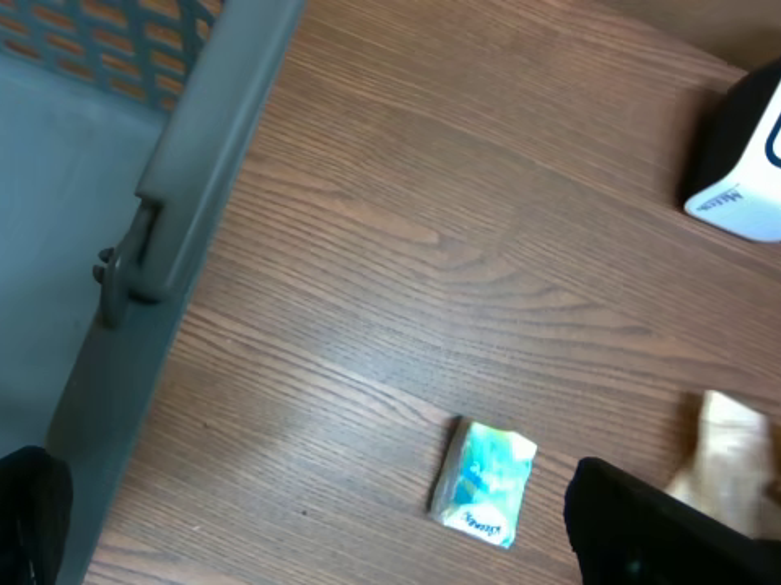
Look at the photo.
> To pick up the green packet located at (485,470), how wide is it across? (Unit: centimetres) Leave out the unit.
5.4
